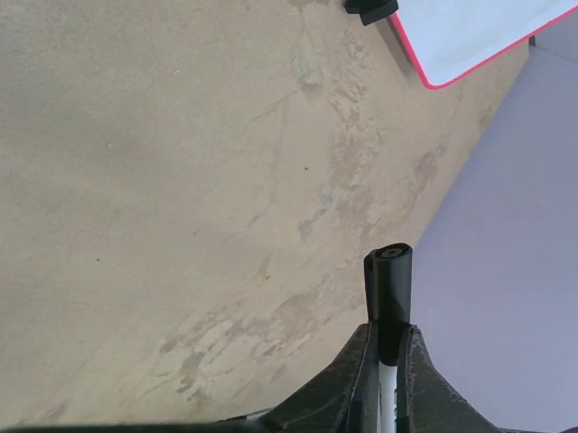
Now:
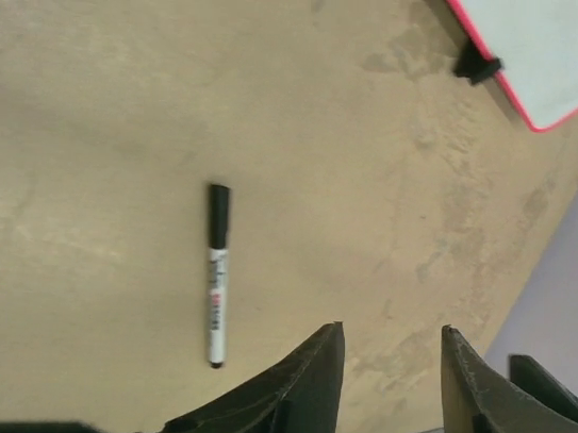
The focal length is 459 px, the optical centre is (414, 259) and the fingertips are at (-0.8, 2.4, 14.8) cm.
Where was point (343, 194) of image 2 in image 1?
[210, 130]
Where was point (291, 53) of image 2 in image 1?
out of view
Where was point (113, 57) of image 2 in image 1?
out of view
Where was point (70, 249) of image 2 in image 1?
out of view
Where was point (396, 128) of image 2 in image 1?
[276, 60]
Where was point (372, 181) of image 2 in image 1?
[246, 119]
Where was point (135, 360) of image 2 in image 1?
out of view
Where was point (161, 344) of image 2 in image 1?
out of view
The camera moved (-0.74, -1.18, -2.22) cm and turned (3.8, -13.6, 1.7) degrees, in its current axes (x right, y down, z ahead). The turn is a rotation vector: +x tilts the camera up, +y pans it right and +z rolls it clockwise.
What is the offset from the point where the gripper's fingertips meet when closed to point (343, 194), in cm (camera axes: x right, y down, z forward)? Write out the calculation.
Match in image 1: (210, 130)
Lens distortion: small
Without the rotation = (210, 130) rotated by (-3.8, 13.6, -1.7) degrees = (329, 174)
Parallax in y = 174 − 194 = -20 px
Pixels from centre = 174 − 259 = -85 px
Depth = (focal length × move down − pixels from centre × move ahead) ÷ parallax = (459 × (-1.18) − (-85) × (-2.22)) ÷ (-20) = (-541.62 − 188.7) ÷ (-20) = -730.32 ÷ (-20) = 36.5 cm
Right of the camera = (x − centre x) × depth ÷ focal length = (343 − 414) × 36.5 ÷ 459 = -5.6 cm
Down from the camera = (y − centre y) × depth ÷ focal length = (194 − 259) × 36.5 ÷ 459 = -5.2 cm
From the fingertips = (right, down, depth) − fingertips = (-5.6, -5.2, 36.5) − (-0.8, 2.4, 14.8) = (-4.8, -7.6, 21.7) cm
If I closed now, would that point be between the fingertips? no
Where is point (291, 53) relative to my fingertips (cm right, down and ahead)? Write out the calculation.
Match in image 1: out of view, so can't triangulate
Depth ≈ 27.3 cm
Right of the camera = (x − centre x) × depth ÷ focal length = (291 − 414) × 27.3 ÷ 459 = -7.3 cm
Down from the camera = (y − centre y) × depth ÷ focal length = (53 − 259) × 27.3 ÷ 459 = -12.3 cm
From the fingertips = (right, down, depth) − fingertips = (-7.3, -12.3, 27.3) − (-0.8, 2.4, 14.8) = (-6.5, -14.7, 12.5) cm
If I closed now, would that point be between the fingertips? no
